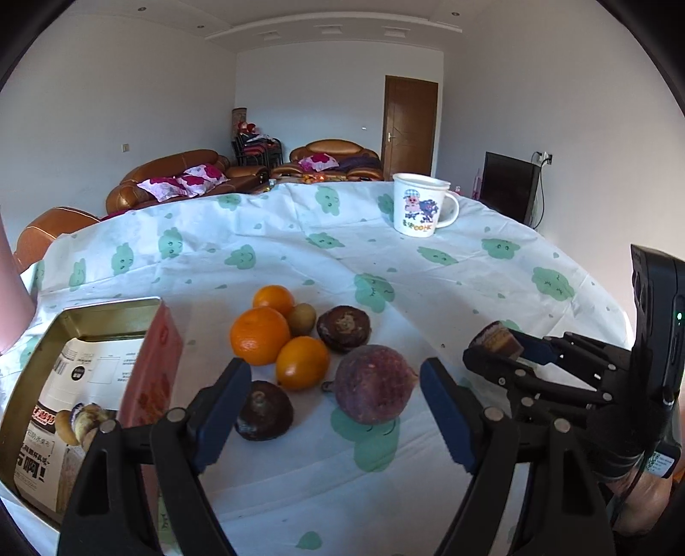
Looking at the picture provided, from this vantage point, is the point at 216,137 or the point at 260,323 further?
the point at 216,137

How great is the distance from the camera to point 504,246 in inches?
13.67

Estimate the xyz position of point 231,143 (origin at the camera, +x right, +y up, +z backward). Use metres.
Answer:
(-1.802, 2.601, -3.769)

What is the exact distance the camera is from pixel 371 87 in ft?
10.69

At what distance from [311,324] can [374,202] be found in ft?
1.15

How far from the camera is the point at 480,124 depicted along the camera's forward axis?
6.893 feet

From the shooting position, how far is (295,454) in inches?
5.34

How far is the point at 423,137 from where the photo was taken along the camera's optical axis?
3638 millimetres

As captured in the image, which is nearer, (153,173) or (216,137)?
(153,173)

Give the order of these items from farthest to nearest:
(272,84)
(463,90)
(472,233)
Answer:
(272,84) > (463,90) > (472,233)

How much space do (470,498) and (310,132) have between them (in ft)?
15.28

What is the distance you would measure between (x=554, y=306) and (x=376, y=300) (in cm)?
25.4

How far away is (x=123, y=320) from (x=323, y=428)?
0.682ft

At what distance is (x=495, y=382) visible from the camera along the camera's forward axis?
136 millimetres

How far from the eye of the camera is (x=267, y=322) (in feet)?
0.61

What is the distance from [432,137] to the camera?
11.829 ft

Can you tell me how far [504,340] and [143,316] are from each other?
295mm

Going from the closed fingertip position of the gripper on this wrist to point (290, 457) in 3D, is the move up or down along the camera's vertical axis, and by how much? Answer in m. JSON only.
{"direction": "down", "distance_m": 0.064}

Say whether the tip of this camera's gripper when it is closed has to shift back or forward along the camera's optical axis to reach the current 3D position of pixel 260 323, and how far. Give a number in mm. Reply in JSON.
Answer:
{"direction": "forward", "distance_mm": 54}

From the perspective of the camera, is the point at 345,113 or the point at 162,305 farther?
the point at 345,113

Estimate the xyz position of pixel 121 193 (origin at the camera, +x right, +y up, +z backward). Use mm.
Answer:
(-2022, 942, -1719)

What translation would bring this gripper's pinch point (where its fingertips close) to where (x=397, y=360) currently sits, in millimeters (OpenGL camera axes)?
(37, -5, -18)

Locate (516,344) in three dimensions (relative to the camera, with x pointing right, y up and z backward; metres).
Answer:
(0.128, -0.036, -0.151)

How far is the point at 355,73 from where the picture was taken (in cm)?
315.1

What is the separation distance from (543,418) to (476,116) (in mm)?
3306

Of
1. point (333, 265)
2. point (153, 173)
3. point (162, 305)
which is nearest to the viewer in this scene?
point (162, 305)

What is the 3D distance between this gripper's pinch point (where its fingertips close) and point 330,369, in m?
0.07
